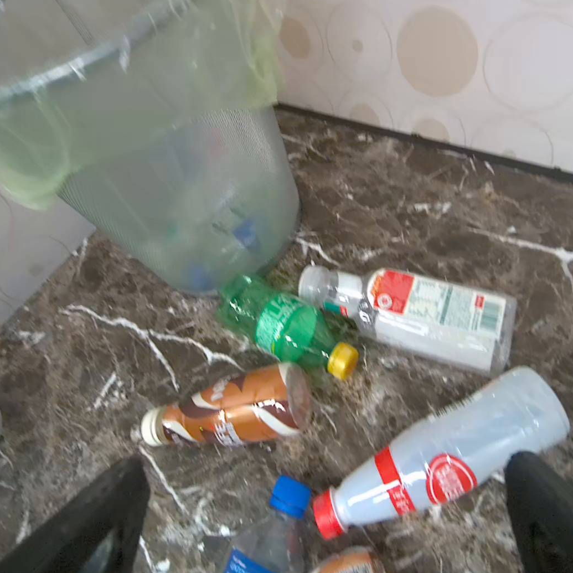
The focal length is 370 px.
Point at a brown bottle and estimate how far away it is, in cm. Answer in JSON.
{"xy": [254, 407], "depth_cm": 31.4}
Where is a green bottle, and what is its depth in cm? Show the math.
Position in the image: (266, 314)
Endpoints: (222, 288), (354, 368)
Span in pixels = √((354 - 222)² + (368 - 288)²) = 154 px
Actual span ≈ 15.8 cm
Depth = focal length · actual span / span in pixels = 370 · 15.8 / 154 = 38.0 cm
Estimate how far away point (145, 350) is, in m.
0.443
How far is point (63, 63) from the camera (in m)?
0.215
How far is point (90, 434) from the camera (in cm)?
40.2
